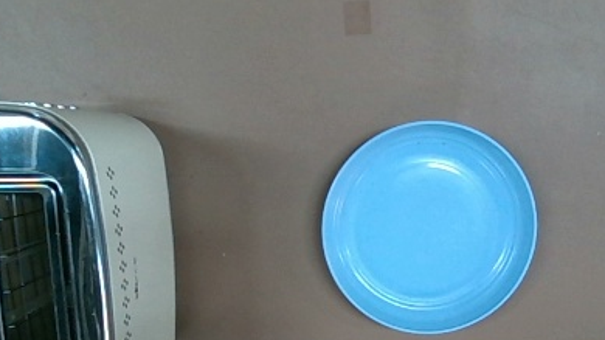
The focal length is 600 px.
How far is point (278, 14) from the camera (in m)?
0.536
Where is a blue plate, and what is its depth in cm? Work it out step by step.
Location: (430, 221)
Edge pixels: (323, 227), (535, 227)
Size in the image = 535 − 323 = 212 px
Actual size ≈ 19.7 cm
Depth = focal length × actual size ÷ size in the image = 600 × 19.7 ÷ 212 = 55.8 cm
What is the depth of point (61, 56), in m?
0.537
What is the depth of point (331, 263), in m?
0.556
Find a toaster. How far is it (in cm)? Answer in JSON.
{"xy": [55, 187], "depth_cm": 38.1}
